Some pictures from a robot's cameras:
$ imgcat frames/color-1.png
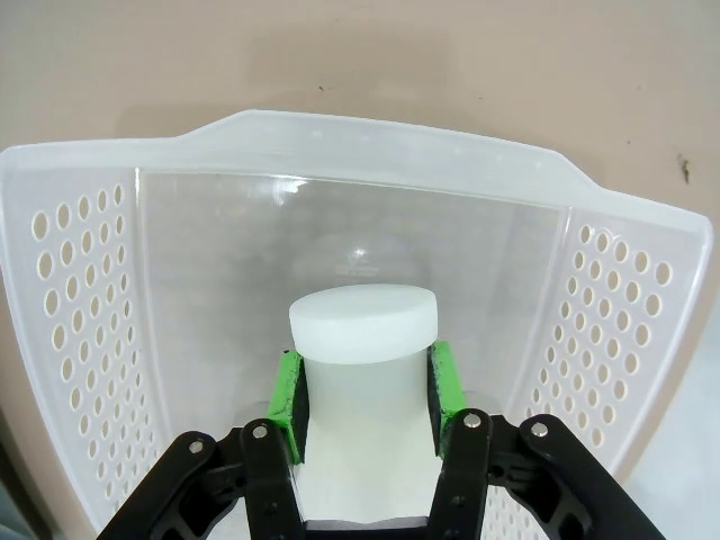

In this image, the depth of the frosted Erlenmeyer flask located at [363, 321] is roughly thirteen centimetres.
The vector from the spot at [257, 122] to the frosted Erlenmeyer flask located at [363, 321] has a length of seven centimetres.
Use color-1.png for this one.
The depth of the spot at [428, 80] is fifteen centimetres.
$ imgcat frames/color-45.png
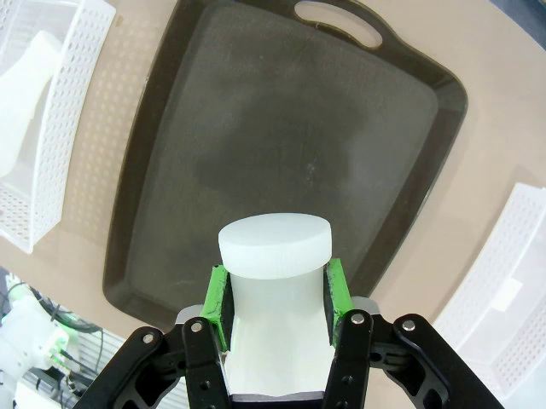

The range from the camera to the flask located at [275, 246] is thirteen centimetres.
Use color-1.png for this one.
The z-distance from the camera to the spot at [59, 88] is thirteen centimetres.
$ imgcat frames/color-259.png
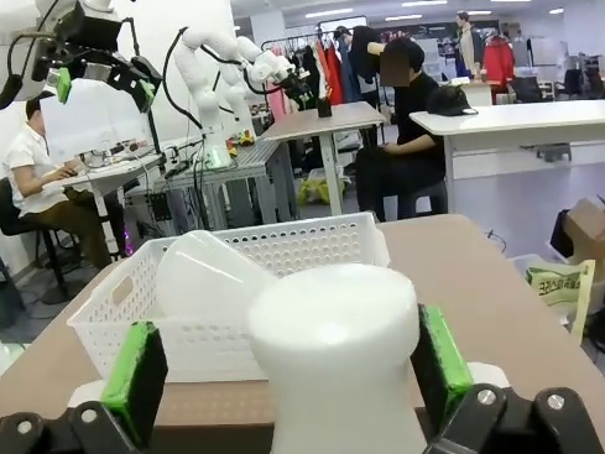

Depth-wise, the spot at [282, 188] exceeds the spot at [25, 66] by two hundred twenty-four centimetres.
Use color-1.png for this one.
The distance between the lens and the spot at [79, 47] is twelve centimetres.
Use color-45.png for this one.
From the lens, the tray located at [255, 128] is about twenty-nine centimetres away.
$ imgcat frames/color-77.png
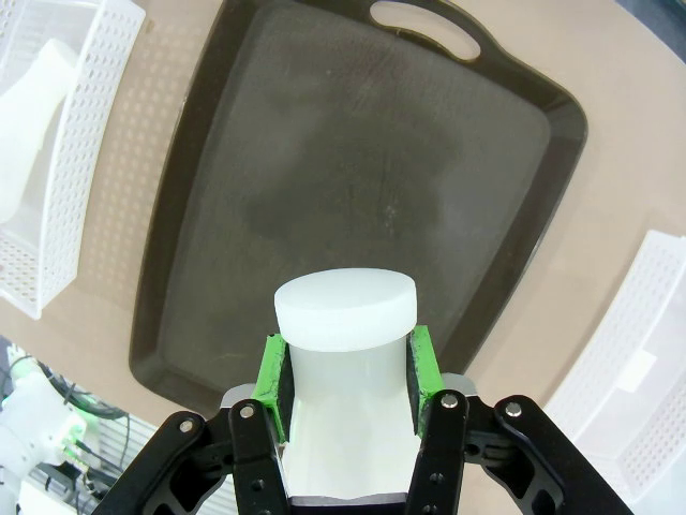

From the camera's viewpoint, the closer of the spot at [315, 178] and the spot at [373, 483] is the spot at [373, 483].
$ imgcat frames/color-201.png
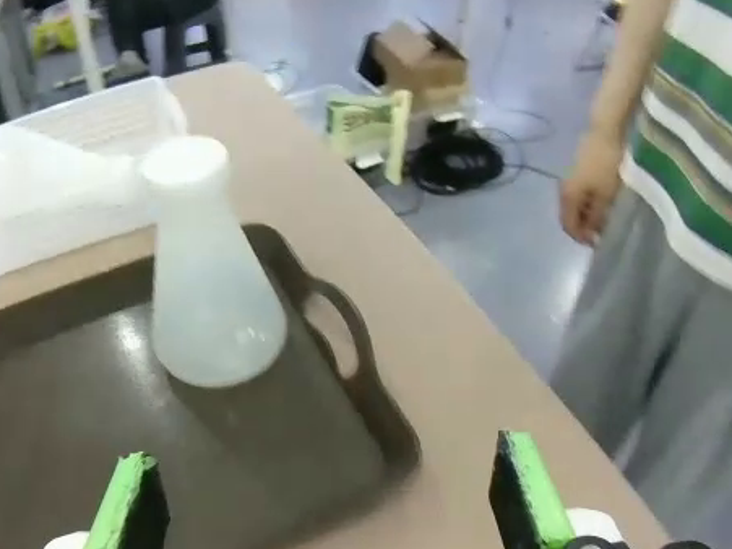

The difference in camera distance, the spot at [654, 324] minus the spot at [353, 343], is sixteen centimetres.
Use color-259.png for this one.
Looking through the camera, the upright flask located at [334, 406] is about twelve centimetres away.
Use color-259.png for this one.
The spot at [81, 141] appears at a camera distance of two hundred twenty-four centimetres.
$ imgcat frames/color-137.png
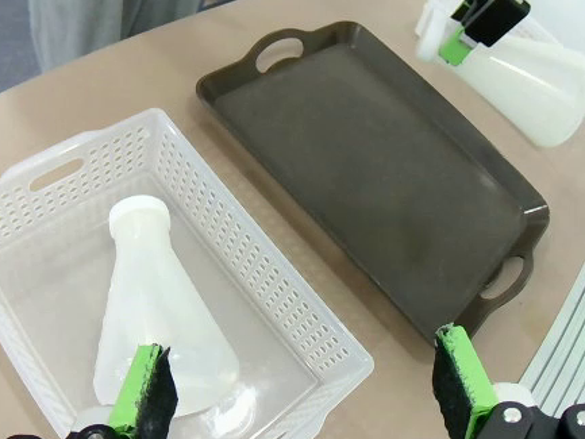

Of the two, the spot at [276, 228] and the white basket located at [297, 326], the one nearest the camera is the white basket located at [297, 326].
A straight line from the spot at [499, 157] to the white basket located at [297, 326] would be thirty-seven centimetres long.
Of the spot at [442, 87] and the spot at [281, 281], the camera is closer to the spot at [281, 281].
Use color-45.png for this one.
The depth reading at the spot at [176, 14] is twenty-three centimetres.
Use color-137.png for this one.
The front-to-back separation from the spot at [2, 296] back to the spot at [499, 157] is twenty-three centimetres.
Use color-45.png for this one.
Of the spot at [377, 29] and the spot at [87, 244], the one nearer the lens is the spot at [377, 29].
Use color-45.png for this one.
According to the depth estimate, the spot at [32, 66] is twenty-two centimetres from the camera.
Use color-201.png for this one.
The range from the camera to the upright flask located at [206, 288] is thirty-seven centimetres.
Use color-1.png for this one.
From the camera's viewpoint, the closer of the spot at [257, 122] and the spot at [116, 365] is the spot at [257, 122].
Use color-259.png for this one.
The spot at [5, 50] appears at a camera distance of forty-eight centimetres.
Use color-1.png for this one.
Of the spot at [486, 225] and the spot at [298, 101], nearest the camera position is the spot at [298, 101].
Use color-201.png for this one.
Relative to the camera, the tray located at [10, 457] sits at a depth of thirty-seven centimetres.
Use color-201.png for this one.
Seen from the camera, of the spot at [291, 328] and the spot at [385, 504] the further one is the spot at [291, 328].
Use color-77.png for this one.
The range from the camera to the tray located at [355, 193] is thirty centimetres.
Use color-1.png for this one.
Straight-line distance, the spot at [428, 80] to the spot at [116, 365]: seventeen centimetres.
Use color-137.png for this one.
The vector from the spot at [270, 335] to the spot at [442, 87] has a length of forty-five centimetres.
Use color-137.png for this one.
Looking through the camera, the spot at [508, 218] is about fifty-eight centimetres away.
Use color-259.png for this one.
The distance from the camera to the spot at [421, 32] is five hundred fifty-five centimetres.
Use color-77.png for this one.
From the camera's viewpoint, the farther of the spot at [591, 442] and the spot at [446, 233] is the spot at [591, 442].
